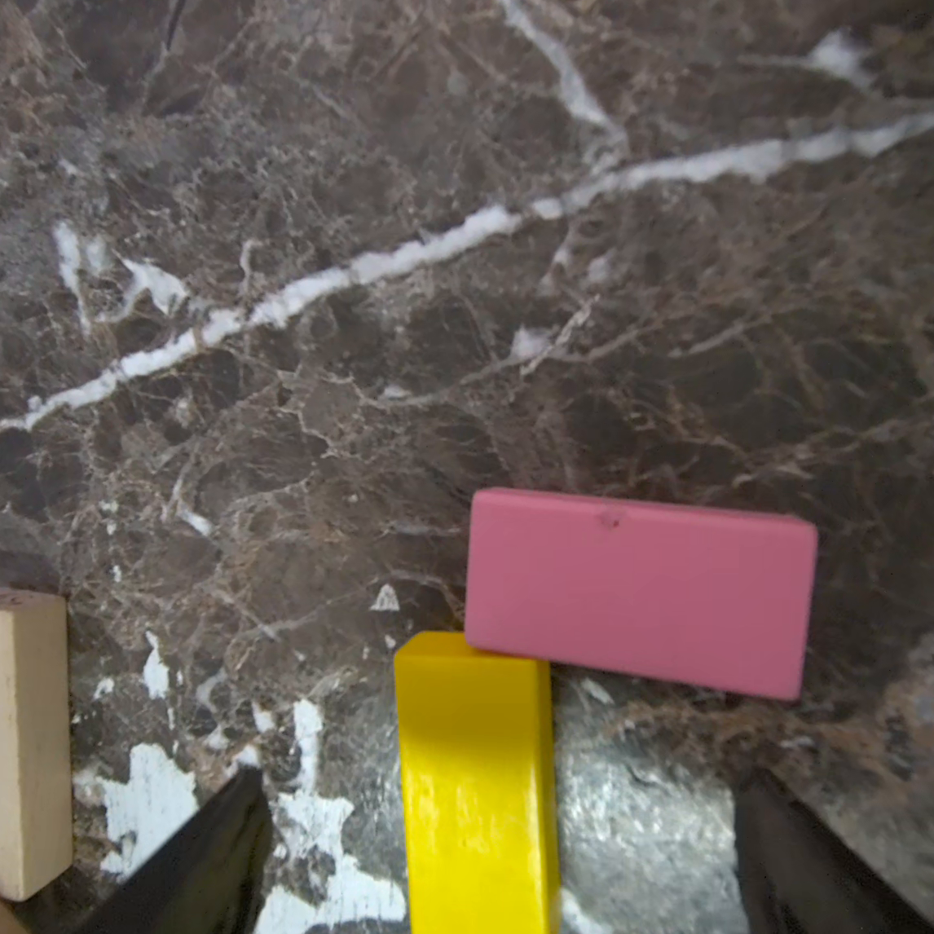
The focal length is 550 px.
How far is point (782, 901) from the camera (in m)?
0.080
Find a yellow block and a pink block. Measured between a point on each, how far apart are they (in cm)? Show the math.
Yellow block: pixel (480, 804), depth: about 11.0 cm
Pink block: pixel (641, 592), depth: about 9.8 cm
Offset across the image: about 5.1 cm
Depth offset = 11.0 - 9.8 = 1.2 cm
Total distance = sqrt(offset across the image^2 + depth offset^2) = sqrt(5.1^2 + 1.2^2) = 5.2 cm
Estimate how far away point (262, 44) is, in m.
0.126
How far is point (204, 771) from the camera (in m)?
0.145
